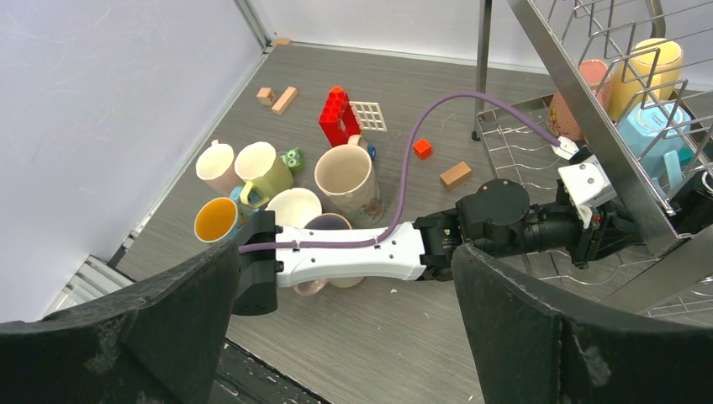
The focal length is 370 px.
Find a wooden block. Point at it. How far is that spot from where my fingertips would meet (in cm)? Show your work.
Where the fingertips would meet: at (344, 250), depth ≈ 14.9 cm
Wooden block: at (454, 177), depth ≈ 63.5 cm
Ahead = object depth − fingertip depth = 63.5 − 14.9 = 48.6 cm
Right of the fingertips ≈ 18.2 cm
Down from the fingertips ≈ -6.9 cm
Total distance = √(ahead² + right² + down²) = √(48.6² + 18.2² + (-6.9)²) = 52.4 cm
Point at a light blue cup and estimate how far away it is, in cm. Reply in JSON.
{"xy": [645, 121], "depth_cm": 44.6}
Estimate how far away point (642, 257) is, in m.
0.516
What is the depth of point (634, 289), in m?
0.247
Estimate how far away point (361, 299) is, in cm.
60.4
